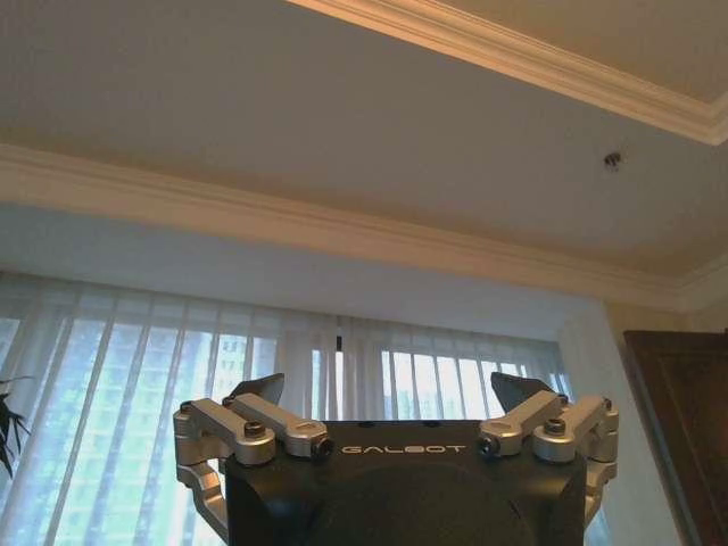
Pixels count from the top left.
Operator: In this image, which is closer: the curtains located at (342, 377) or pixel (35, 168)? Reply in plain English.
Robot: Between the curtains located at (342, 377) and pixel (35, 168), the one that comes first in depth is pixel (35, 168).
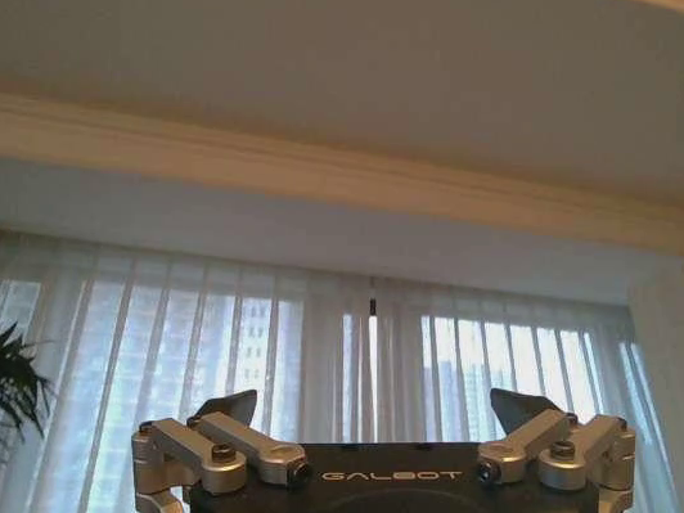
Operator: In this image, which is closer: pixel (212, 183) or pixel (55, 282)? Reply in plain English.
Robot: Between pixel (212, 183) and pixel (55, 282), the one that comes first in depth is pixel (212, 183).
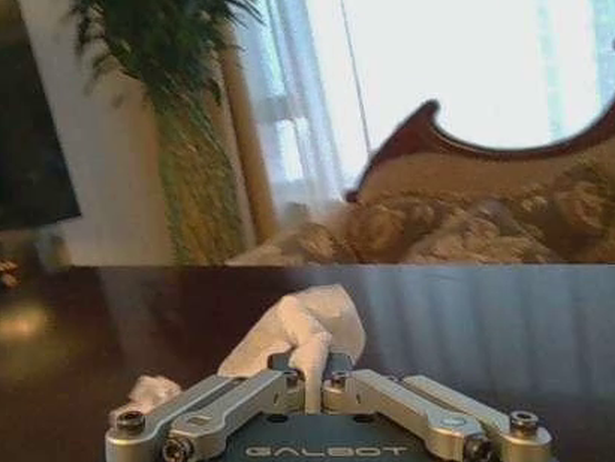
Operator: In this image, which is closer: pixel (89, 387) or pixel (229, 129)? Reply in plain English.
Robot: Between pixel (89, 387) and pixel (229, 129), the one that comes first in depth is pixel (89, 387).
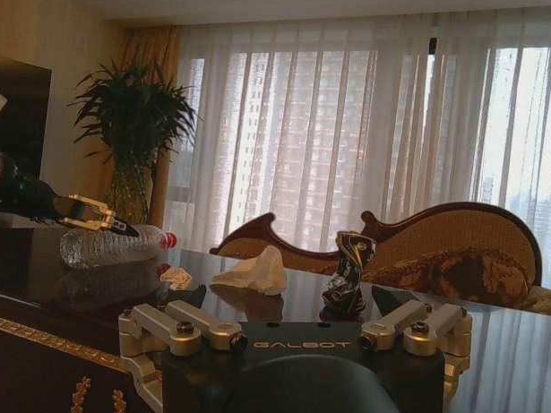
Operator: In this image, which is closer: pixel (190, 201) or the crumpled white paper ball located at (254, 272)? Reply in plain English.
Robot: Between pixel (190, 201) and the crumpled white paper ball located at (254, 272), the one that comes first in depth is the crumpled white paper ball located at (254, 272).
